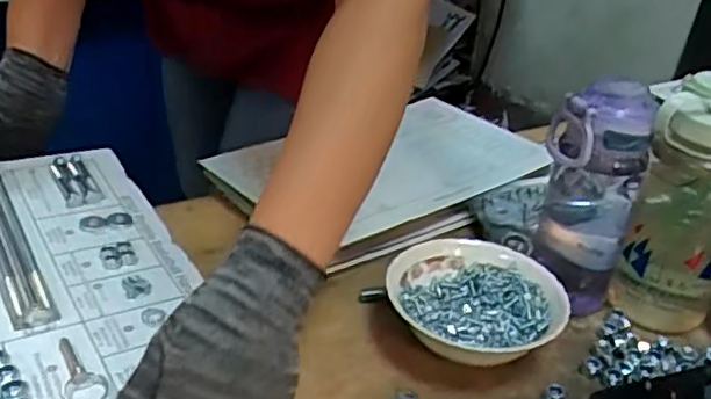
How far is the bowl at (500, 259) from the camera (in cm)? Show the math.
Opposite edges: (385, 275), (568, 321)
Physical span ≈ 15.9 cm
Span in the image = √((568 - 385)² + (321 - 275)²) = 189 px
Focal length ≈ 710 px
Distance = focal length · physical span / span in the image = 710 · 15.9 / 189 = 59.7 cm
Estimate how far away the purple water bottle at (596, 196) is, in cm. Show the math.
Opposite edges: (616, 77), (572, 315)
Physical span ≈ 21.3 cm
Span in the image = √((616 - 572)² + (315 - 77)²) = 242 px
Distance = focal length · physical span / span in the image = 710 · 21.3 / 242 = 62.5 cm
